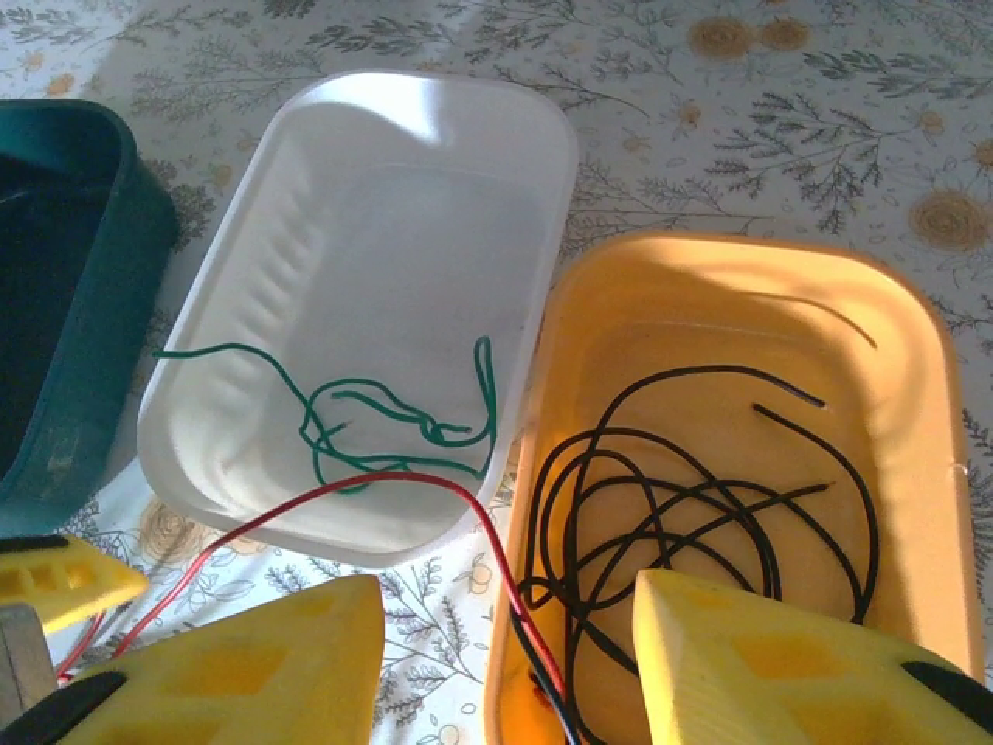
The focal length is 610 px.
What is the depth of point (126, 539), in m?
0.310
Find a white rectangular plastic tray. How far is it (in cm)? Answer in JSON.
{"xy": [391, 232], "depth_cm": 35.8}
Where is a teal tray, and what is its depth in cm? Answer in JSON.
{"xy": [53, 163], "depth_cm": 37.2}
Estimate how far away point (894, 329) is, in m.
0.261
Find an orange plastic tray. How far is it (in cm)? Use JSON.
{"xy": [649, 303], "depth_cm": 30.6}
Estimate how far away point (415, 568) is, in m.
0.292
